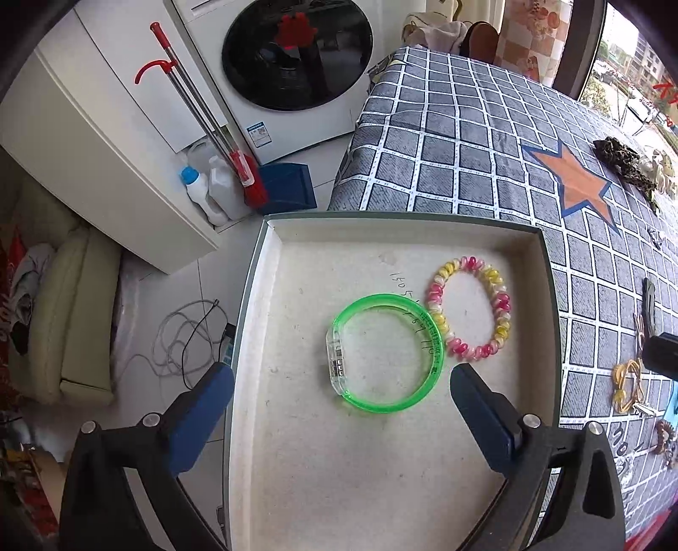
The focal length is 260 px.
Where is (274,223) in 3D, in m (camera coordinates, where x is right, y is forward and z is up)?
(-0.051, 0.190, 0.050)

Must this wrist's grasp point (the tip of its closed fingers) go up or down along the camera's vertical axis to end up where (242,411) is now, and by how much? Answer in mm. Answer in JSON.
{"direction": "down", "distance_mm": 49}

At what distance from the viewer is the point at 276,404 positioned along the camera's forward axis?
6.76 inches

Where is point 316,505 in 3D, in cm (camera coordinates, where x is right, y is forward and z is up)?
(-1.8, 14.1, -15.6)

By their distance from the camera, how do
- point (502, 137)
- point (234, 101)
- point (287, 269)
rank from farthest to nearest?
1. point (234, 101)
2. point (502, 137)
3. point (287, 269)

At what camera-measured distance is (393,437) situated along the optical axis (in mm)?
152

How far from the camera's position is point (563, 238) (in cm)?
17.9

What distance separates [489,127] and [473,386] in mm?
300

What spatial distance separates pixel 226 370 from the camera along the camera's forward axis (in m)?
0.099

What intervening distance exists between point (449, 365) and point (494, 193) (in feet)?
0.544

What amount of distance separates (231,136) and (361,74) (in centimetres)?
54.9

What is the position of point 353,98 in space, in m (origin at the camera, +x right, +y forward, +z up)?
(0.046, 0.818, 0.743)

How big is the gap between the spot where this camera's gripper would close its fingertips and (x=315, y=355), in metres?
0.054

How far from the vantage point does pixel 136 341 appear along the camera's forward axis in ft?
2.819

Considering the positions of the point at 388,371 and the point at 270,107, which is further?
the point at 270,107

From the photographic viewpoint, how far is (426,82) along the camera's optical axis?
0.290 metres

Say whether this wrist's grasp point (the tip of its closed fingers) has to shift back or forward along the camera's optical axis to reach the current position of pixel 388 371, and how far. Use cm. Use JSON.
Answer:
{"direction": "forward", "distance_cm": 3.6}

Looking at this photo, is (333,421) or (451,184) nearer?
(333,421)

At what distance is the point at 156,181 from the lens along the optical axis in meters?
0.594

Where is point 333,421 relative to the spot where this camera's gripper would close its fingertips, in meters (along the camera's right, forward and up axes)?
(-0.006, 0.031, -0.055)

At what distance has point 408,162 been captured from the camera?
22.8cm

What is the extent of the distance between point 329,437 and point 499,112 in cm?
42.1

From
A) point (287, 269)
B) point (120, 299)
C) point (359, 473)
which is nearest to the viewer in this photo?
point (359, 473)

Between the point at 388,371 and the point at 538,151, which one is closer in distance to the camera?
the point at 388,371

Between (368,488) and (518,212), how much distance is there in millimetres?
259

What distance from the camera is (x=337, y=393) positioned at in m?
0.168

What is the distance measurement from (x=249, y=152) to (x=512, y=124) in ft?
3.205
